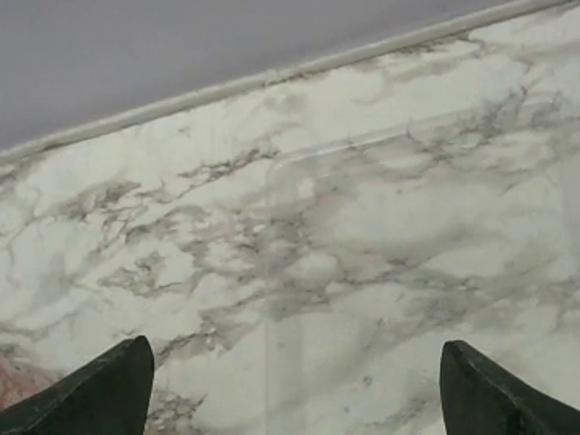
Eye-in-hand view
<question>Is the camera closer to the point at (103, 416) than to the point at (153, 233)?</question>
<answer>yes</answer>
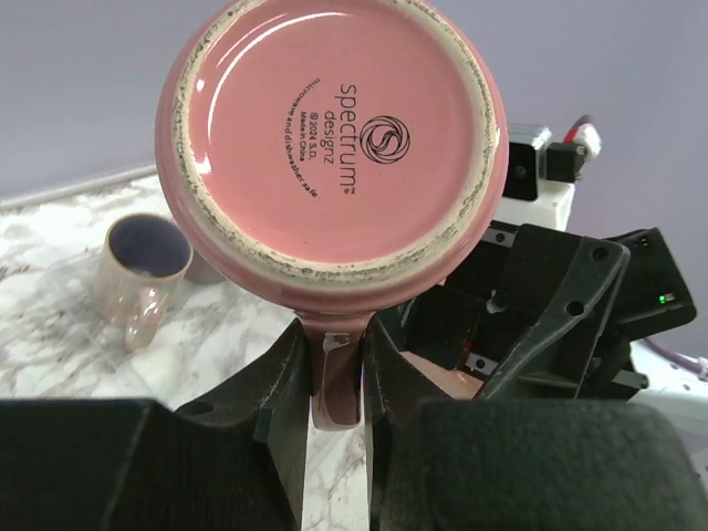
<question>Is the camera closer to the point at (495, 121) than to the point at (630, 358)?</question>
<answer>yes</answer>
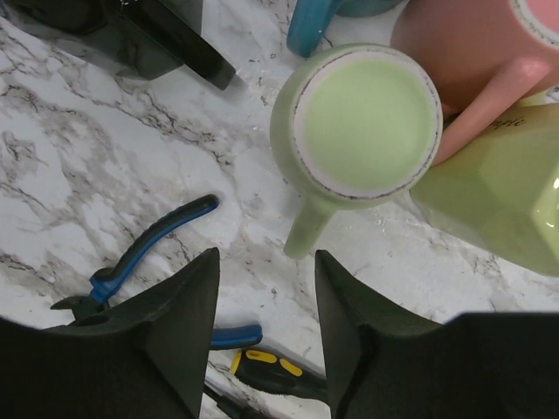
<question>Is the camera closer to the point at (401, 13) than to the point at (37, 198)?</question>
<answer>yes</answer>
